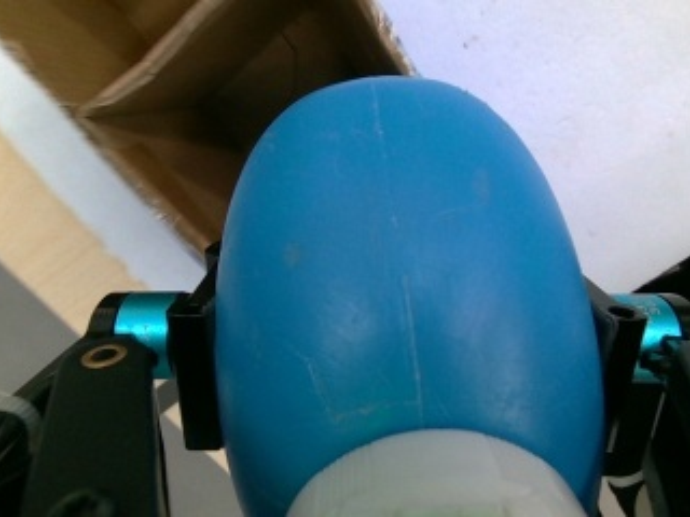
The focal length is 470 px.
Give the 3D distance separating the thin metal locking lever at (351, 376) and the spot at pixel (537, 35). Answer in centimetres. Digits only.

not in frame

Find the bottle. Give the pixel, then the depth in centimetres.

(404, 313), 6.7 cm

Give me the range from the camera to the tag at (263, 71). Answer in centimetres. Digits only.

not in this picture

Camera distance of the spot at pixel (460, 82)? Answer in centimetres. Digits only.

30.5

